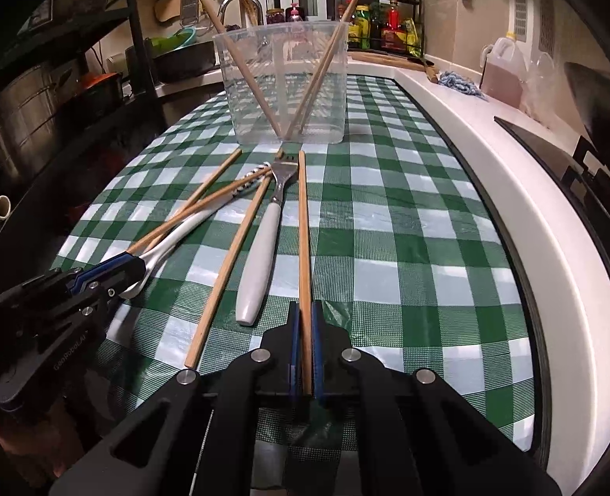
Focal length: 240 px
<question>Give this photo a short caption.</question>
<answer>Robot gripper reaching for a chopstick in a kitchen</answer>
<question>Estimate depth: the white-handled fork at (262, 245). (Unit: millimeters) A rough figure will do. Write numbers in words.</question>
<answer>One hundred sixty-two millimetres.</answer>
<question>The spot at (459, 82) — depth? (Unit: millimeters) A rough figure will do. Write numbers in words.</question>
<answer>Three hundred sixty-six millimetres.</answer>
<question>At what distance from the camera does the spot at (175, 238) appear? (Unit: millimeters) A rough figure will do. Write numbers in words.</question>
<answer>One hundred seventy-three millimetres.</answer>
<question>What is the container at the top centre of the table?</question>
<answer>It is a clear plastic container with sticks standing in it.</answer>
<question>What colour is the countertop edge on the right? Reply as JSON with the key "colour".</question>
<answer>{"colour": "white"}</answer>
